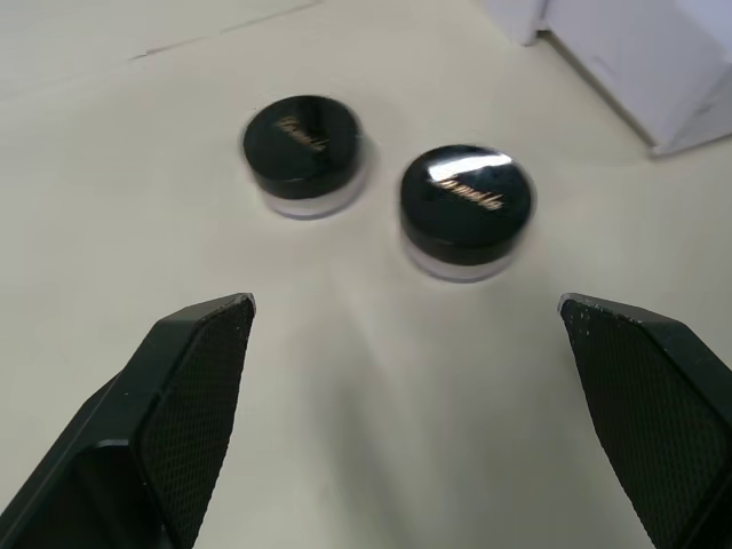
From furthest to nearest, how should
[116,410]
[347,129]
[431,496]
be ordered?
1. [347,129]
2. [431,496]
3. [116,410]

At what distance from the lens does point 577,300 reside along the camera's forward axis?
0.10 metres

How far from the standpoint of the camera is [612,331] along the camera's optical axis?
8.1 centimetres

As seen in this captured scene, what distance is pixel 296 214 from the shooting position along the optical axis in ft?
0.63

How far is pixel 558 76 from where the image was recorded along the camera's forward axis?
0.758 feet

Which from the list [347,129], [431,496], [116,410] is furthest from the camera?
[347,129]

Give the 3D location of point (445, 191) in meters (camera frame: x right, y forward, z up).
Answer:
(0.031, 0.171, 0.030)

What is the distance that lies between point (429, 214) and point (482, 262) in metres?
0.03

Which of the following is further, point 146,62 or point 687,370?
point 146,62

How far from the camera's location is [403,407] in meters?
0.15

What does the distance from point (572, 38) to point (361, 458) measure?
21.8 cm

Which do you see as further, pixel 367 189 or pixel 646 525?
pixel 367 189

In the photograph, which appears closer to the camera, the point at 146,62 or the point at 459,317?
the point at 459,317

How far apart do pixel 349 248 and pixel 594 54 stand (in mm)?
151

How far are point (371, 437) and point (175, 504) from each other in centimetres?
9.3

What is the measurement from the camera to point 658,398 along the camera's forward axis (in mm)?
68

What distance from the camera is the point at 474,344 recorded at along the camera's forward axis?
162 millimetres

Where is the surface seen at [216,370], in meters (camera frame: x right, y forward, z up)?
(-0.025, 0.077, -0.017)

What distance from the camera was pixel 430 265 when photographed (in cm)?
17.3

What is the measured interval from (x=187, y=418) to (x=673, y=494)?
0.238 feet

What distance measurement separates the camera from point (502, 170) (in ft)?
0.57

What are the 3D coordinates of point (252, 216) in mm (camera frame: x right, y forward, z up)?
(-49, 198, 23)
